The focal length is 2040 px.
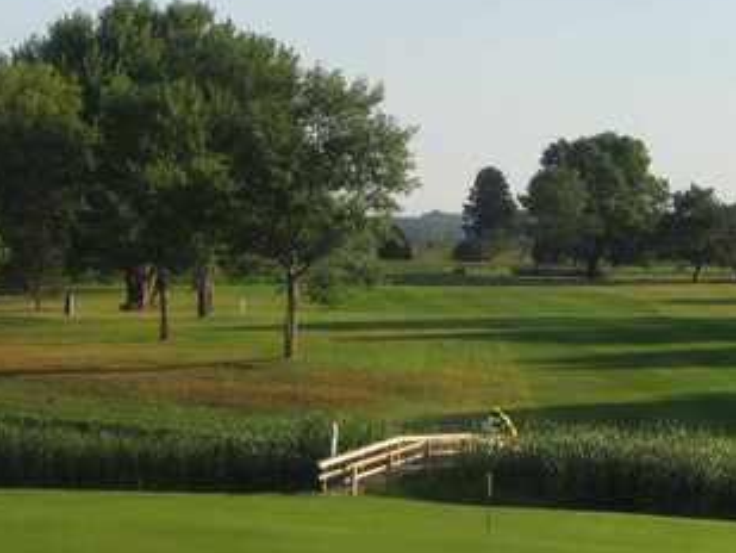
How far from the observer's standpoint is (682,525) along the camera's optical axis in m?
29.6

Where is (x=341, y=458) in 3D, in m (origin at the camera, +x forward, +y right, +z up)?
(39.61, -0.51, -3.53)

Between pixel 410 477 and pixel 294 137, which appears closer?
pixel 410 477

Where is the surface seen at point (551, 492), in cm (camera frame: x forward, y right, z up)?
(3925, 353, -416)

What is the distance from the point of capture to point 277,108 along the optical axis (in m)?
78.3

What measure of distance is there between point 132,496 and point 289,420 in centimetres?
2391

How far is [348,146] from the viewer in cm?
7679

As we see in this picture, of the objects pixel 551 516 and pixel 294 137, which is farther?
pixel 294 137

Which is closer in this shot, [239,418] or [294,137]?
[239,418]

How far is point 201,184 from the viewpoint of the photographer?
78843 mm

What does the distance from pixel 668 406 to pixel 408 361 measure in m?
14.3

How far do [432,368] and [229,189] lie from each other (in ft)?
34.2

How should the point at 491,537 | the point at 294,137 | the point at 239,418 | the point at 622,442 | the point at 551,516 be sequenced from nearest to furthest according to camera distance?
1. the point at 491,537
2. the point at 551,516
3. the point at 622,442
4. the point at 239,418
5. the point at 294,137

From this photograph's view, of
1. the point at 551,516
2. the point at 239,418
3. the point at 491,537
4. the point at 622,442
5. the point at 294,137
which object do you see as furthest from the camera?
the point at 294,137

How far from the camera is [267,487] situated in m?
41.7

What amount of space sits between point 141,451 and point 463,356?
1479 inches

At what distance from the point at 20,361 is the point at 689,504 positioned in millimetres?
41931

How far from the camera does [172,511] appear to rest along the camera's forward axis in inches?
1077

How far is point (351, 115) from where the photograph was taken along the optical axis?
77057 mm

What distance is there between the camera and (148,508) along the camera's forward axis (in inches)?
1094

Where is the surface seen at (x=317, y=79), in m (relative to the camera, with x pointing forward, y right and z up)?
(78.02, -1.89, 7.47)

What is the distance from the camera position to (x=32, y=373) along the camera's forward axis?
2828 inches

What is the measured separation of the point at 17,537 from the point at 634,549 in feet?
23.9
